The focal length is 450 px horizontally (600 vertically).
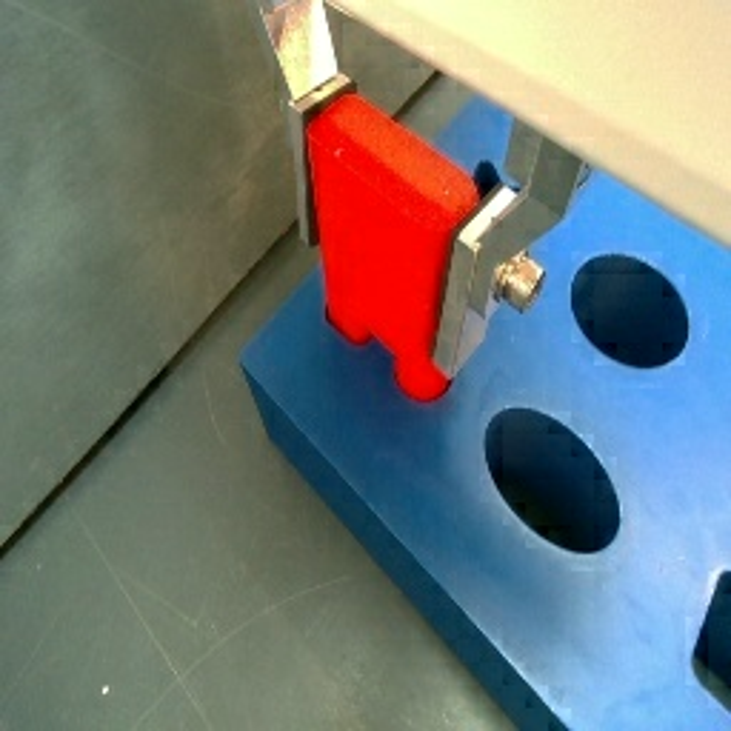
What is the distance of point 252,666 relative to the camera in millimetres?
179

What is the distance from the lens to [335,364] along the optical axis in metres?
0.176

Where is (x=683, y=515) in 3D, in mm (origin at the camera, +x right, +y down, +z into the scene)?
(105, 35, 142)

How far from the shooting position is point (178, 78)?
239 mm

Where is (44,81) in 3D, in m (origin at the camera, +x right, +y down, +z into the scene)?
(-0.146, -0.101, 0.207)

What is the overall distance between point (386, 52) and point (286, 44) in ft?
0.719

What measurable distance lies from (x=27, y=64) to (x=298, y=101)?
160mm

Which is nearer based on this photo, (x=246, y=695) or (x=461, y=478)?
(x=461, y=478)

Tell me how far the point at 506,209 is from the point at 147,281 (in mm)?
197

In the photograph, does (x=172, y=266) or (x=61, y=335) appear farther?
(x=172, y=266)

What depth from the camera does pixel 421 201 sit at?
0.370 ft

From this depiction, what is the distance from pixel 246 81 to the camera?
0.260 m

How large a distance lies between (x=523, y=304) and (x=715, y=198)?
0.175 ft

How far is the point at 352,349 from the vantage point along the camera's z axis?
0.584 feet

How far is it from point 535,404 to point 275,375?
0.322ft

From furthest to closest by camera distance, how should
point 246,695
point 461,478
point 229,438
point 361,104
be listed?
point 229,438 > point 246,695 > point 461,478 > point 361,104

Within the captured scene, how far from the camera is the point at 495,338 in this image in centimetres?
17.5

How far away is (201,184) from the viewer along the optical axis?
9.82 inches

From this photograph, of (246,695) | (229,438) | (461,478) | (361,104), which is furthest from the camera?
(229,438)

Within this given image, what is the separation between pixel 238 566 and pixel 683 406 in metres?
0.182

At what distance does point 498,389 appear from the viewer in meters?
0.166

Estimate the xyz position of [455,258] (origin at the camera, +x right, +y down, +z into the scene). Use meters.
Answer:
(0.024, -0.020, 0.109)

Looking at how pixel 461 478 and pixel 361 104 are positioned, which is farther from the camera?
pixel 461 478
